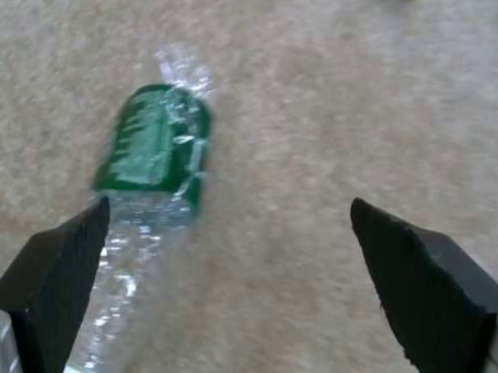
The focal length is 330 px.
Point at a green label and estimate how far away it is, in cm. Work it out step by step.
Pixel: (155, 150)
Edge pixels: (114, 133), (207, 153)
Size in the image = √((207 - 114)² + (153 - 133)²) = 95 px
Real size ≈ 6.1 cm
Distance = focal length × real size / size in the image = 330 × 6.1 / 95 = 21.2 cm
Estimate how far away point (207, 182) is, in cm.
21.6
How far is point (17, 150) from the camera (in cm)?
22.7
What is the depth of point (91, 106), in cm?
23.8
